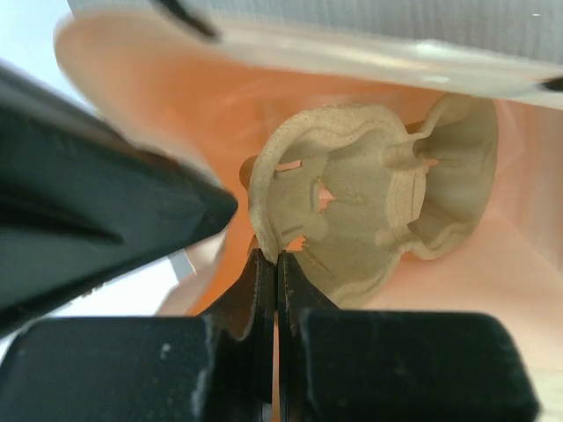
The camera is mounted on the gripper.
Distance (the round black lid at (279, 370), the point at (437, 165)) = Not in this picture.
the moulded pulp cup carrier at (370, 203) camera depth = 19.4 cm.
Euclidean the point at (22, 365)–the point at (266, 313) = 5.5 cm.
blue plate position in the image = Not in this picture.
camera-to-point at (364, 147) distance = 18.1 cm.
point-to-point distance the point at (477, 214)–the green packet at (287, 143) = No green packet visible.
